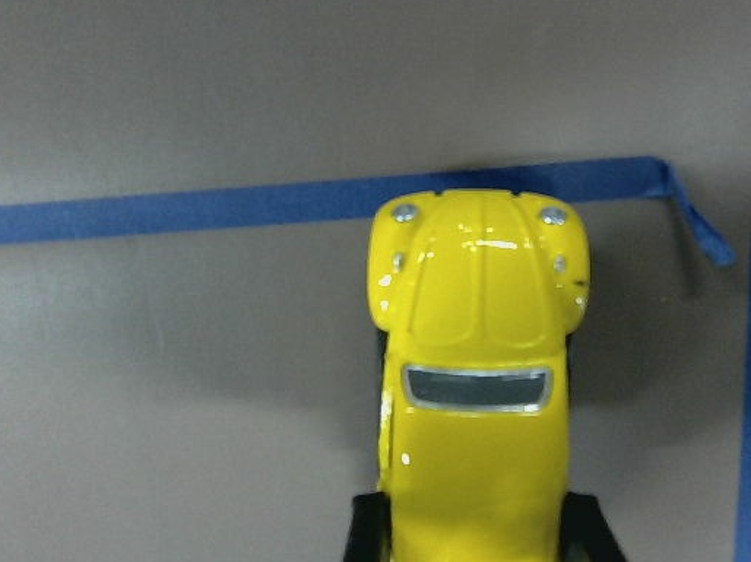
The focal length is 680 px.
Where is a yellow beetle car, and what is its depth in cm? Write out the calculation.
Location: (475, 356)
Edge pixels: (380, 411), (569, 411)
Size in pixels = 569 − 380 = 189 px
Actual size ≈ 3.9 cm
Depth = focal length × actual size / size in pixels = 680 × 3.9 / 189 = 14.0 cm
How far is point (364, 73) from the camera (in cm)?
16.1
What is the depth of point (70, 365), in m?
0.186
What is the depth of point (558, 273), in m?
0.140
